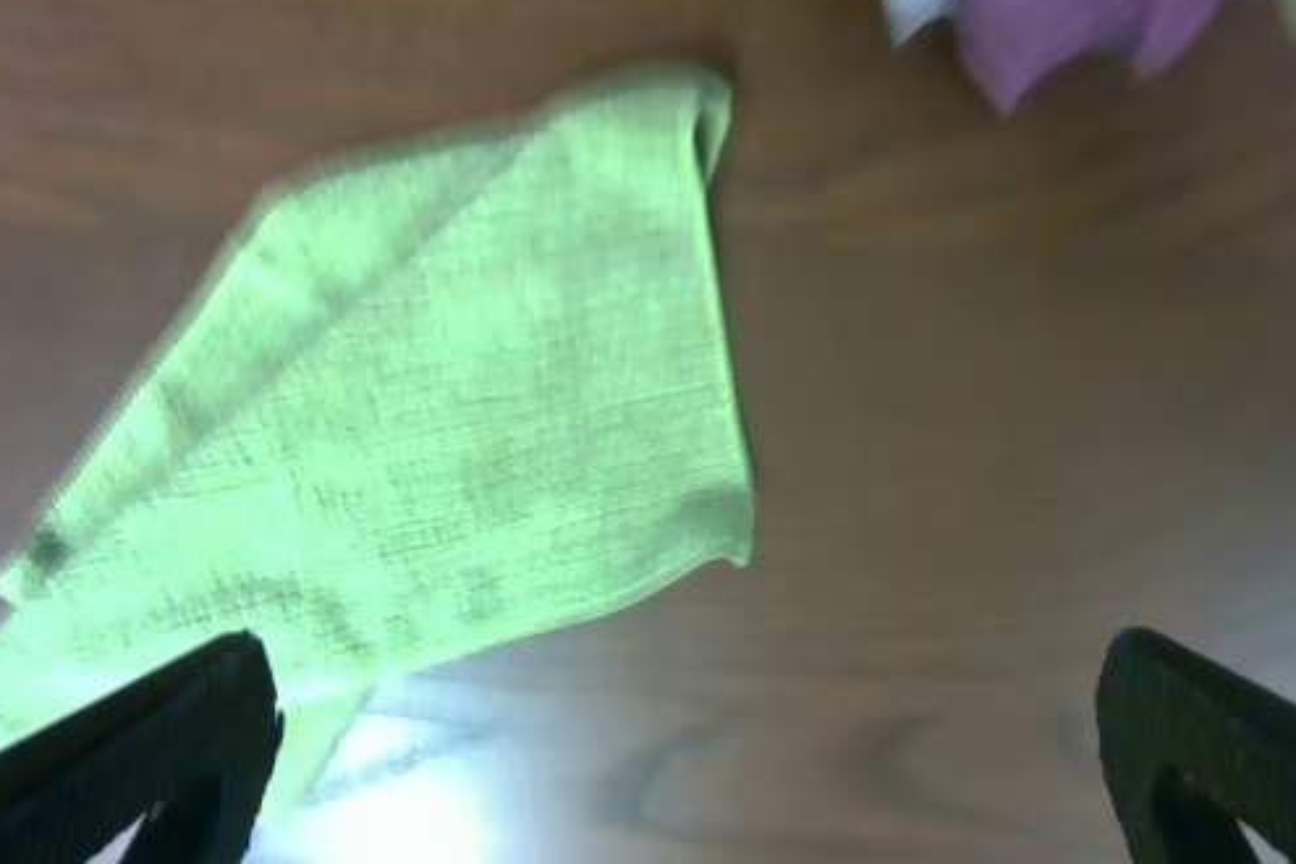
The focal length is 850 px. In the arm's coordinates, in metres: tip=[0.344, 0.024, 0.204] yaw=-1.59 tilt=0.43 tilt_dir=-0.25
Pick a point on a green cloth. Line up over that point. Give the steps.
Green cloth: pixel (409, 467)
Where the gripper would land: (613, 476)
Gap right in the image: about -0.072 m
Gap up in the image: about 0.004 m
Image right, in the arm's axes = (cos(yaw), sin(yaw)) = (cos(-1.59), sin(-1.59)) = (-0.019, -1.000)
Image up, in the arm's axes = (-sin(yaw), cos(yaw)) = (1.000, -0.019)
Move = gap right * image right + gap up * image up = -0.072 * (-0.019, -1.000) + 0.004 * (1.000, -0.019) = (0.005, 0.072) m
Target = tip + move = (0.344, 0.024) + (0.005, 0.072) = (0.349, 0.096) m
Length of the move = sqrt(0.005^2 + 0.072^2) = 0.072 m
Lined up before the move (within 0.02 m)? 0.072 >= 0.02, so no
